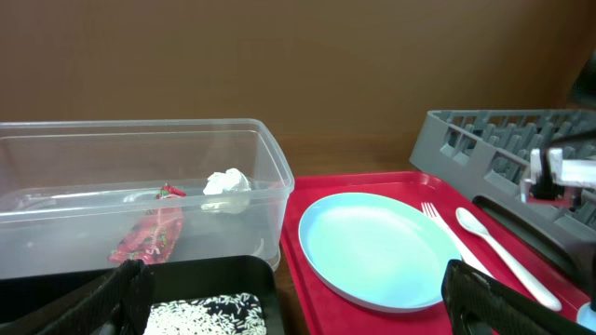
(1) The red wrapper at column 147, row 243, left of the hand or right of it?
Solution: left
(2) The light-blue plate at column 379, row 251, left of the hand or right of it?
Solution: right
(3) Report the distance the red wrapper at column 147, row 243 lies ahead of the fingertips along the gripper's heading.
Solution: around 12.9 cm
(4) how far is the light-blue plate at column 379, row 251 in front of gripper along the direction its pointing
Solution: around 20.4 cm
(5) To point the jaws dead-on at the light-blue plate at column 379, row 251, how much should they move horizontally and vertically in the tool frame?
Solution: right: 9.5 cm, down: 17.1 cm
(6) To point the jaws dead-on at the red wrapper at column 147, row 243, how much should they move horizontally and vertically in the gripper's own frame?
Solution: left: 12.7 cm, down: 9.6 cm
